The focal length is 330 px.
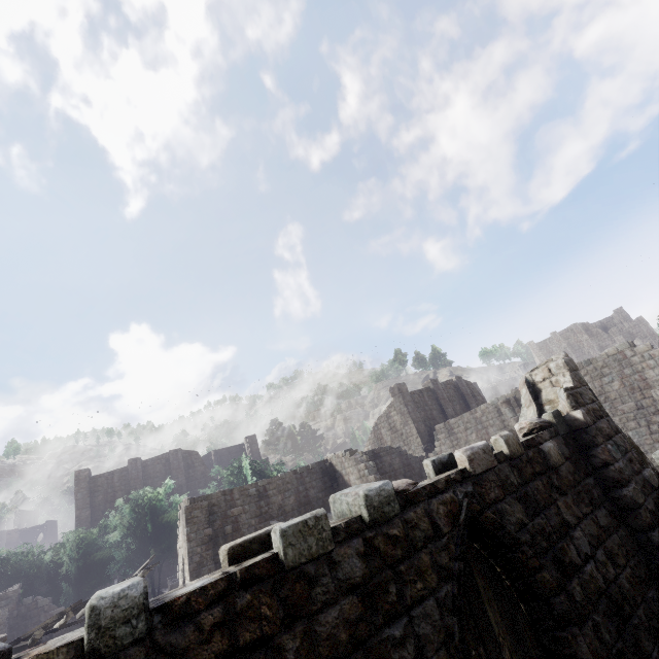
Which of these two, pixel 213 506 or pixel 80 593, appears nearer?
pixel 213 506

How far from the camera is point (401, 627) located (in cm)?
325

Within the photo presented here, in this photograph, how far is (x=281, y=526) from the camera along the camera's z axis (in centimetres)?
311

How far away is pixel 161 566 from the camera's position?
29.1m

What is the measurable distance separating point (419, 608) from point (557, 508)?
128 inches

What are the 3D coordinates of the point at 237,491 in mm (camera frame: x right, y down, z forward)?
(-5887, 10359, 21047)

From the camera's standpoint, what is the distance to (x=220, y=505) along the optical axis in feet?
66.3

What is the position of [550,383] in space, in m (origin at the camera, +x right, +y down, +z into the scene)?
(5.27, 1.29, 7.86)

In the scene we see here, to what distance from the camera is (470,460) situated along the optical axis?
4699 mm

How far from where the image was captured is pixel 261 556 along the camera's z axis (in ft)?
10.3

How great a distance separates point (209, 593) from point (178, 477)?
139ft

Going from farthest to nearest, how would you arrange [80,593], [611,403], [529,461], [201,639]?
1. [80,593]
2. [611,403]
3. [529,461]
4. [201,639]

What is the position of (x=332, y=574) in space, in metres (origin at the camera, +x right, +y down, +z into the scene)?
(0.02, 2.35, 3.17)

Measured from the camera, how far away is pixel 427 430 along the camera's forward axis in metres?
31.5

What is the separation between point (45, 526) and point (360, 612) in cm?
9519

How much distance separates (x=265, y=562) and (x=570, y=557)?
4702mm

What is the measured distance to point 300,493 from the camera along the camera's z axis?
74.9 ft

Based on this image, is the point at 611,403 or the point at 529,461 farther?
the point at 611,403

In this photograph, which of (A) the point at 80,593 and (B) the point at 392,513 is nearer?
(B) the point at 392,513

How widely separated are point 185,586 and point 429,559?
8.42 ft

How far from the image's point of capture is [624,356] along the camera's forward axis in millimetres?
17828

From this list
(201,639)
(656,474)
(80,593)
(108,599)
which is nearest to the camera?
(108,599)

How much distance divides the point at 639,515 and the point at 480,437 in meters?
20.7
